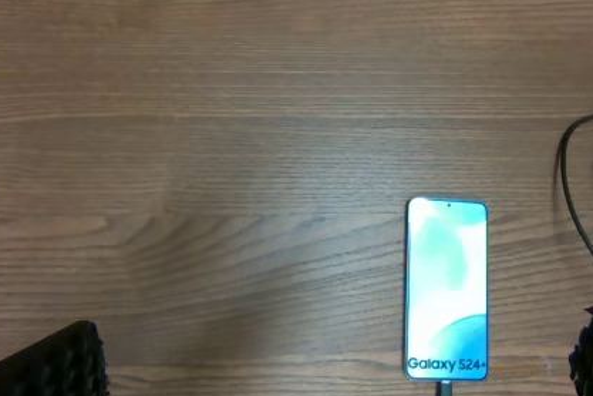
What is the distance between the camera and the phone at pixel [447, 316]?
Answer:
The phone at pixel [447, 316] sits about 40.8 cm away.
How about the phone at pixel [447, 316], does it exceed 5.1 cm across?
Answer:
yes
